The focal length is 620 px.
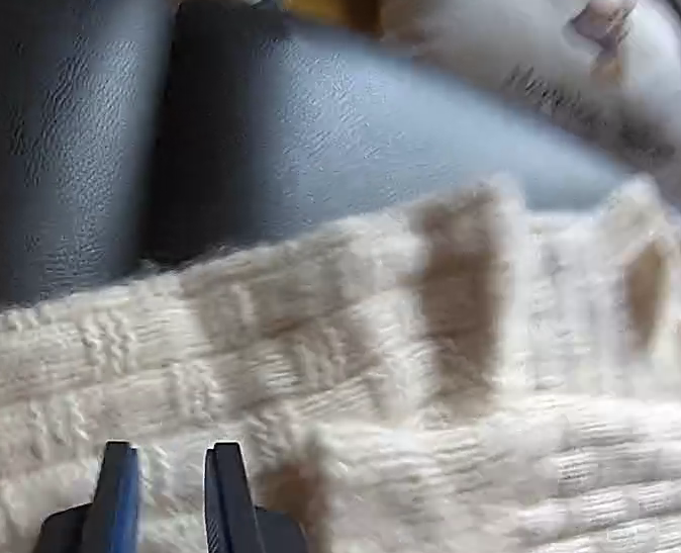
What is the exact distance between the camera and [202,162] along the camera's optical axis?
209 mm

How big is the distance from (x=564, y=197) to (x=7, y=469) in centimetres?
29.7

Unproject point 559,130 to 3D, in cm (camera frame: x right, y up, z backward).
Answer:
(14.0, 8.8, -36.4)

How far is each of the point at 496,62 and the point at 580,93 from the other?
0.125m

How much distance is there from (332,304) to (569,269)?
0.131m

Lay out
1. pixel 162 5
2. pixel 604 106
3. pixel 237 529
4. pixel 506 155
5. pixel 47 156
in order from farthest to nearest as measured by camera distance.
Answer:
pixel 604 106
pixel 506 155
pixel 162 5
pixel 47 156
pixel 237 529

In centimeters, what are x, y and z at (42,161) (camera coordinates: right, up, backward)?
(-9.1, 3.7, -17.5)

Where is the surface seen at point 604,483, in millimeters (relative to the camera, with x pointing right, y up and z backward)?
(101, -73, -207)

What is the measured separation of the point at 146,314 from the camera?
0.162 meters

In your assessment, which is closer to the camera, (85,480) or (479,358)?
(85,480)

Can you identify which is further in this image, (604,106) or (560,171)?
(604,106)

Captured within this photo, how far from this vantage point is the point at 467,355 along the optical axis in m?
0.197

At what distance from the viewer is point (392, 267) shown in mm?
195

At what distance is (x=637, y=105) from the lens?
27.12 inches

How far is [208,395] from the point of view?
0.159 metres

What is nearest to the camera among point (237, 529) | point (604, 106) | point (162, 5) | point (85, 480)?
point (237, 529)

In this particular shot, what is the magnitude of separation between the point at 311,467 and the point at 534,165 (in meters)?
0.230

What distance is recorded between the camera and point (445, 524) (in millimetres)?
170

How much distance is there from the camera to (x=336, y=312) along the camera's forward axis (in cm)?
18.2

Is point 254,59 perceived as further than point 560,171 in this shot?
No

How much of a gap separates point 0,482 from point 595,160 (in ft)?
1.210

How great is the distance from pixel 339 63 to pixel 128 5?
0.321 ft

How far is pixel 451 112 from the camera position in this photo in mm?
301
